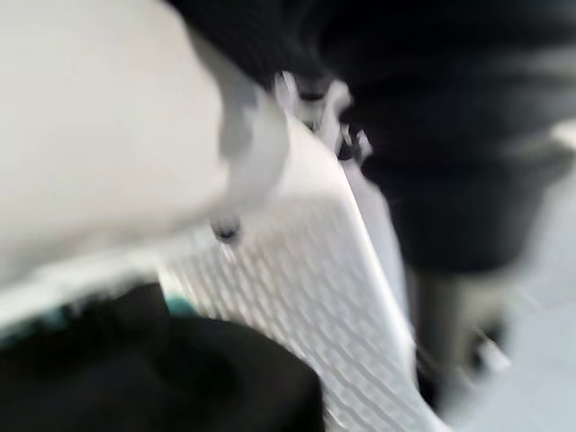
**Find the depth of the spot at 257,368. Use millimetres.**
about 101 millimetres

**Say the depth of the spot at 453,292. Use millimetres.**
about 65 millimetres

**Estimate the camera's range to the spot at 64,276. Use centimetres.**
about 8.7 centimetres

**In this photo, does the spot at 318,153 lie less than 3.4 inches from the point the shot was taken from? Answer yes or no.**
no

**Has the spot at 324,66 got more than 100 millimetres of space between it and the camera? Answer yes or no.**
no

